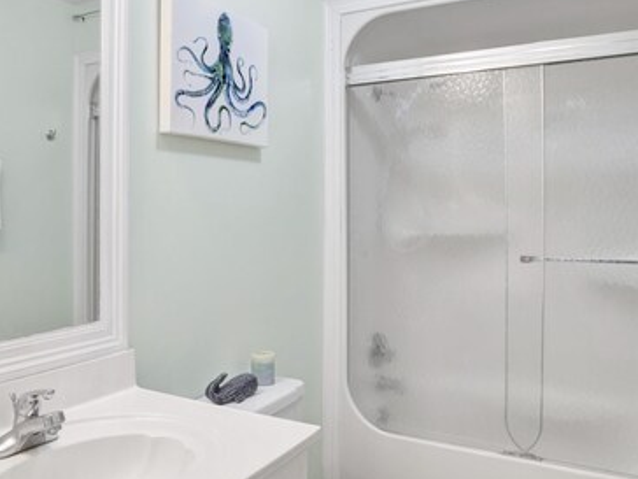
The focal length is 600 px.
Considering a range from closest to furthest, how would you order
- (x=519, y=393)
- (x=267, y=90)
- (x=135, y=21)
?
1. (x=135, y=21)
2. (x=267, y=90)
3. (x=519, y=393)

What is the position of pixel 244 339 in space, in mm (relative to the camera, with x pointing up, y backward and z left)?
(-327, -1985, 250)

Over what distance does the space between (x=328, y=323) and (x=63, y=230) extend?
54.6 inches

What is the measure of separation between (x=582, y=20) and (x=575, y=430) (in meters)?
1.57

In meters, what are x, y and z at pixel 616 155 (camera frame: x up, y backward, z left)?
(0.31, -2.28, -1.06)

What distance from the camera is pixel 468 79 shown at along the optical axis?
2.41 meters

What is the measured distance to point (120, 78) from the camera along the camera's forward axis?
144cm

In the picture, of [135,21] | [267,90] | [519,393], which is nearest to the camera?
[135,21]

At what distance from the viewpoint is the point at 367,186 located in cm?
260

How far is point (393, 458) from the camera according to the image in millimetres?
2469

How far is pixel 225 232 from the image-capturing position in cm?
188

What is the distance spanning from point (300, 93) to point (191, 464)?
156 cm

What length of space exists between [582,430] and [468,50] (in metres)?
1.56

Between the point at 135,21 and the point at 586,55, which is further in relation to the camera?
the point at 586,55

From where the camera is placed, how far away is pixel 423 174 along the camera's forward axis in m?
2.53

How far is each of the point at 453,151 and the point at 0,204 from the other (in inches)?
70.1

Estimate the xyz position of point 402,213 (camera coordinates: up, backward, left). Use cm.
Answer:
(12, -258, -34)

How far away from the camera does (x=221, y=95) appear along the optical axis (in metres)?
1.79

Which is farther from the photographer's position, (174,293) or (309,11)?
(309,11)

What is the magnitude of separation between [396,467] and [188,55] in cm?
176

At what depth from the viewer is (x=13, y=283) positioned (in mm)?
1227

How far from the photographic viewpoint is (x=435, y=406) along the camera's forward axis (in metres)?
2.53
